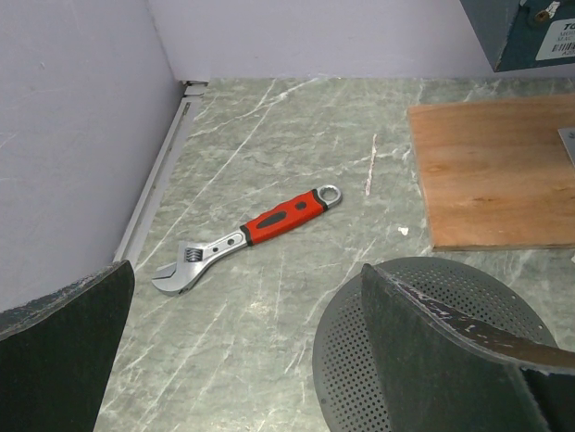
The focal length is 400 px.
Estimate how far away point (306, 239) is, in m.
0.49
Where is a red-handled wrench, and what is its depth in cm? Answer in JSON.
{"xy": [176, 277], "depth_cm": 47.5}
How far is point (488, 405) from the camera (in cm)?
6.6
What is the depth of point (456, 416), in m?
0.08
